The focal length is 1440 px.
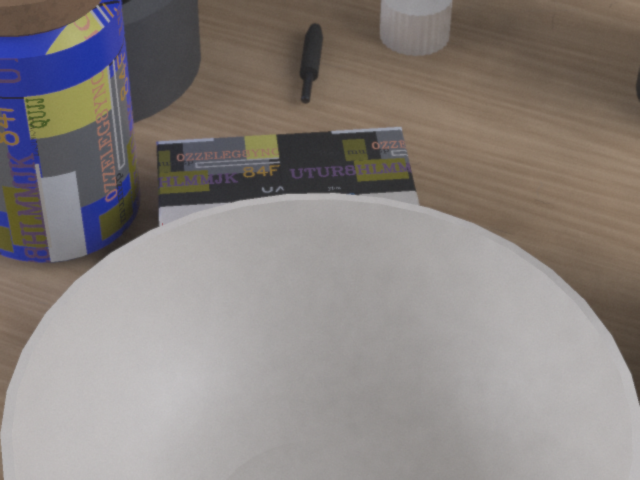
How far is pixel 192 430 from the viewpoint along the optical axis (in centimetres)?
45.8

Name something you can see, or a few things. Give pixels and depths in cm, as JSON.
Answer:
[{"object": "plug", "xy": [310, 60], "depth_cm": 60.5}]

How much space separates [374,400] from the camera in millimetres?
470

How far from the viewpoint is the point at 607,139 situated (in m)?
0.582

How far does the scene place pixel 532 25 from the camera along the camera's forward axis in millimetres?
639

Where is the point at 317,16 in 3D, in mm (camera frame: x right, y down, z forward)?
(-1, -100, 643)

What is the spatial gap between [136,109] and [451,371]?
192mm

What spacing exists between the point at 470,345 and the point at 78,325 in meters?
0.124

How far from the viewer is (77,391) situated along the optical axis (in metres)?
0.434

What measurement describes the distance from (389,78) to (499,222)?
0.097m

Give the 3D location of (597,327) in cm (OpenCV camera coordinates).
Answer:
(8.1, 2.5, 41.9)

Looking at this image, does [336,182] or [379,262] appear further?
[336,182]

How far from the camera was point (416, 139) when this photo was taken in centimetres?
58.1

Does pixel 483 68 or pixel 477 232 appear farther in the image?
pixel 483 68

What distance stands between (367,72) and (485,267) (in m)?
0.182

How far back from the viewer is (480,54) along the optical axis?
0.623 metres

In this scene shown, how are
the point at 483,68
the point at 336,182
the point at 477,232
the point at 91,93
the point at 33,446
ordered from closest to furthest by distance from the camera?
the point at 33,446, the point at 477,232, the point at 91,93, the point at 336,182, the point at 483,68

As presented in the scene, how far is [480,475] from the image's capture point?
0.447 metres
